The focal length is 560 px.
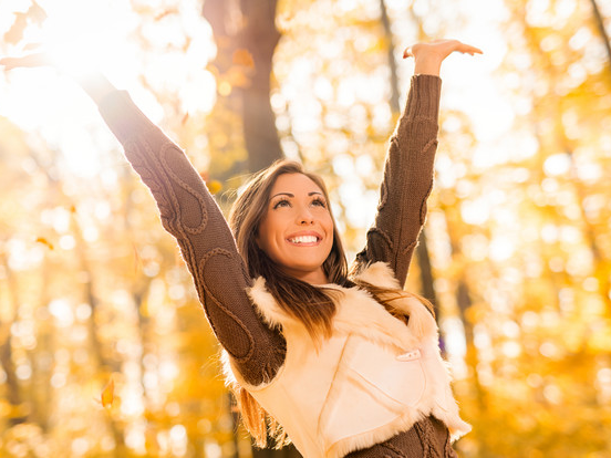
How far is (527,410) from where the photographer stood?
686 cm

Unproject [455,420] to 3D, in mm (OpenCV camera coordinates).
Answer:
(526, 677, 2004)

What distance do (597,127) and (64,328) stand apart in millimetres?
14130

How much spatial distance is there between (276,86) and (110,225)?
5487 mm

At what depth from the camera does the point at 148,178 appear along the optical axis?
5.75 ft

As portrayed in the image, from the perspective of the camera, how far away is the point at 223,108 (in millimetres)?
6588

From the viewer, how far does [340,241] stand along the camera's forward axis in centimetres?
250

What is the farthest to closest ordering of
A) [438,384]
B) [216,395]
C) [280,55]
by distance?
[280,55] → [216,395] → [438,384]

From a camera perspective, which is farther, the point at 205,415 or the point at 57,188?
the point at 57,188

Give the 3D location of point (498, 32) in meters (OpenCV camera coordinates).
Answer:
(3.09, -3.16, 9.19)

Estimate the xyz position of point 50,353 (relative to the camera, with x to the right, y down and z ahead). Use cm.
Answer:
(-765, 374, 1614)

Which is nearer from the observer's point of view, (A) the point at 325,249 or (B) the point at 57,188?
(A) the point at 325,249

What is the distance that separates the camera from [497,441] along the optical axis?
20.2ft

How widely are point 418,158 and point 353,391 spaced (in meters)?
1.04

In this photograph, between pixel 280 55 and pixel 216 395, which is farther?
pixel 280 55

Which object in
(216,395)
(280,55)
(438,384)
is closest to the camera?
(438,384)

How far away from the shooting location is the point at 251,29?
141 inches

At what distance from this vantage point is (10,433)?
22.4 feet

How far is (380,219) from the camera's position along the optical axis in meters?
2.46

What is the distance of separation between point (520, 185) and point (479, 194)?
790mm

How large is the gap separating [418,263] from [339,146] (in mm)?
1810

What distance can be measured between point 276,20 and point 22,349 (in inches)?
547

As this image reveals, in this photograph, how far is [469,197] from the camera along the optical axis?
778cm
